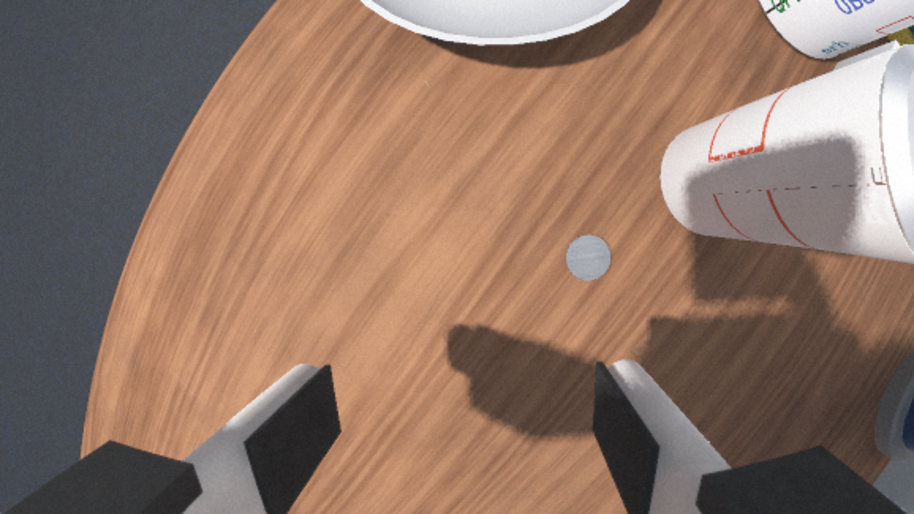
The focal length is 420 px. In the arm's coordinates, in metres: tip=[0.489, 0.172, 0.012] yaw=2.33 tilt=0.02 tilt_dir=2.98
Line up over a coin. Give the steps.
Coin: pixel (589, 257)
Going straight down, the gripper lands at: (475, 315)
Offset right in the picture ≈ 0.052 m
Offset up in the picture ≈ 0.025 m
Picture right, in the arm's axes = (cos(yaw), sin(yaw)) = (cos(2.33), sin(2.33)) = (-0.688, 0.725)
Picture up, in the arm's axes = (-sin(yaw), cos(yaw)) = (-0.725, -0.688)
Move = offset right · picture right + offset up · picture up = 0.052 · (-0.688, 0.725) + 0.025 · (-0.725, -0.688) = (-0.054, 0.020) m
Target = tip + move = (0.489, 0.172) + (-0.054, 0.020) = (0.435, 0.192) m
Distance to move = √((-0.054)² + 0.020²) = 0.058 m
Lined up already (within 0.02 m)? 0.058 ≥ 0.02, so no
